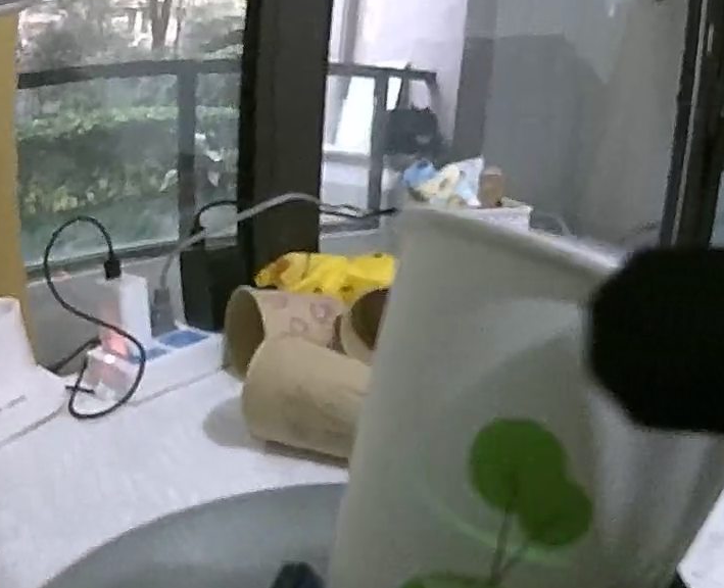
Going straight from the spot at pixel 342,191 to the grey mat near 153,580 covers 0.550 metres.
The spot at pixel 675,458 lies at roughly 0.068 metres from the camera.
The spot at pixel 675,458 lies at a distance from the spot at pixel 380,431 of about 0.041 metres.
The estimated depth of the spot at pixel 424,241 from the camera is 0.083 metres.
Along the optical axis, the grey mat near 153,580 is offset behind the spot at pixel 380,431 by 0.174 metres.
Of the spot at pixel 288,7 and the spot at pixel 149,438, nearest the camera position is the spot at pixel 149,438.
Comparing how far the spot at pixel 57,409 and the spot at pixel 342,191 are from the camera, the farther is the spot at pixel 342,191.
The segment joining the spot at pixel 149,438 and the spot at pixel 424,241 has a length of 0.368 metres.
